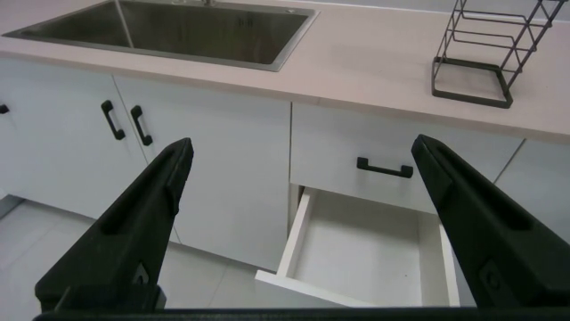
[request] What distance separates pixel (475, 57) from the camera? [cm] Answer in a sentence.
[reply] From where the picture was taken, pixel (475, 57) is about 63.6 centimetres away.
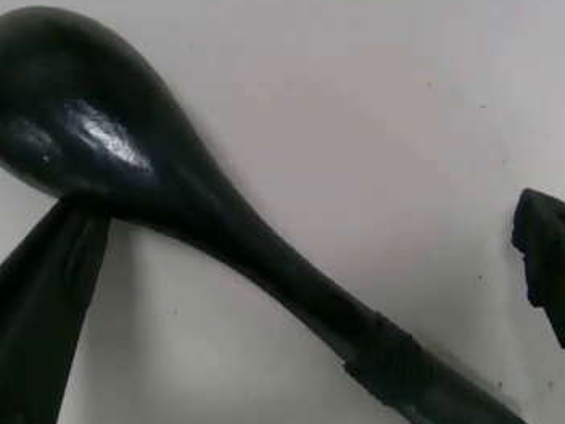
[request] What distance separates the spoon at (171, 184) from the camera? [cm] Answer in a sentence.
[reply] From where the picture was taken, the spoon at (171, 184) is about 10.4 centimetres away.
